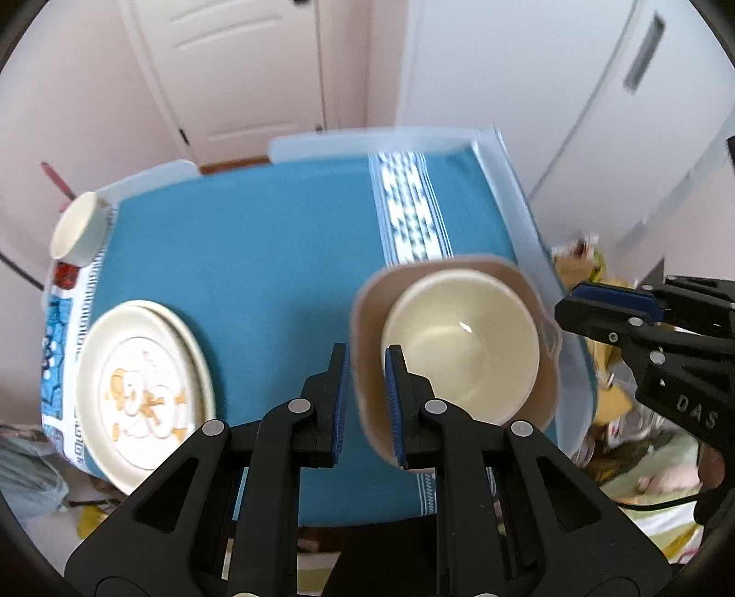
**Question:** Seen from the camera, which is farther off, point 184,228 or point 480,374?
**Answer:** Point 184,228

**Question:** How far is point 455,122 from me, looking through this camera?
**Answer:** About 382 mm

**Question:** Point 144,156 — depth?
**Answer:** About 874 mm

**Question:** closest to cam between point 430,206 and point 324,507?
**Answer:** Point 324,507

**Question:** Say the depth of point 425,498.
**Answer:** About 173 mm

